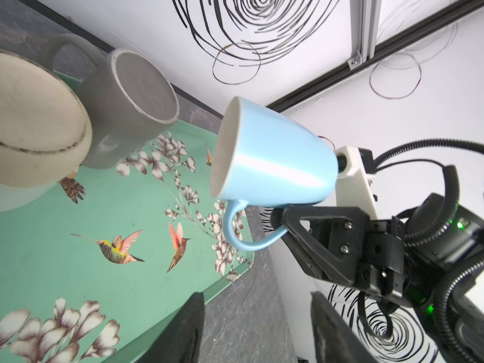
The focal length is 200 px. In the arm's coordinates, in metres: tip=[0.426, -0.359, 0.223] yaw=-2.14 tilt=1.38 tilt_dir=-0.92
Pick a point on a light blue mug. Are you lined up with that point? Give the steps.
Light blue mug: pixel (274, 165)
Where the gripper would land if it went straight down: (38, 336)
Gap right in the image ≈ 0.008 m
Gap up in the image ≈ 0.084 m
Image right, in the arm's axes = (cos(yaw), sin(yaw)) = (cos(-2.14), sin(-2.14)) = (-0.539, -0.842)
Image up, in the arm's axes = (-sin(yaw), cos(yaw)) = (0.842, -0.539)
Move = gap right · image right + gap up · image up = 0.008 · (-0.539, -0.842) + 0.084 · (0.842, -0.539) = (0.066, -0.052) m
Target = tip + move = (0.426, -0.359) + (0.066, -0.052) = (0.492, -0.411) m
Length of the move = √(0.066² + (-0.052)²) = 0.084 m
Lined up (within 0.02 m)? 0.084 ≥ 0.02, so no
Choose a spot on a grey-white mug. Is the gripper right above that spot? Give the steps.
Grey-white mug: pixel (127, 96)
Where the gripper would land if it went straight down: (38, 336)
Gap right in the image ≈ -0.069 m, ignoring height (the point only appears right of the landing spot because of the viewpoint)
Gap up in the image ≈ 0.154 m
Image right, in the arm's axes = (cos(yaw), sin(yaw)) = (cos(-2.14), sin(-2.14)) = (-0.539, -0.842)
Image up, in the arm's axes = (-sin(yaw), cos(yaw)) = (0.842, -0.539)
Move = gap right · image right + gap up · image up = -0.069 · (-0.539, -0.842) + 0.154 · (0.842, -0.539) = (0.167, -0.025) m
Target = tip + move = (0.426, -0.359) + (0.167, -0.025) = (0.593, -0.384) m
Length of the move = √(0.167² + (-0.025)²) = 0.169 m
Lined up (within 0.02 m)? 0.169 ≥ 0.02, so no
